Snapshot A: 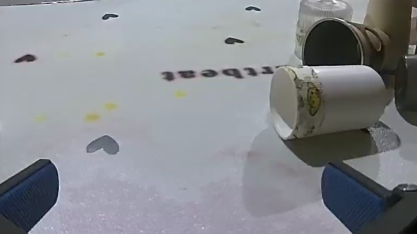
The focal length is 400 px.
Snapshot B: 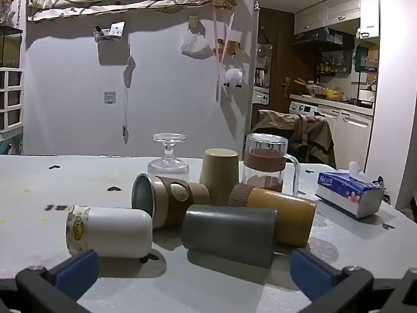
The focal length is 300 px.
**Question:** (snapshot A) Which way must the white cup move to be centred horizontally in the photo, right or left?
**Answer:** left

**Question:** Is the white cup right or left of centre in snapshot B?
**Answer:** left

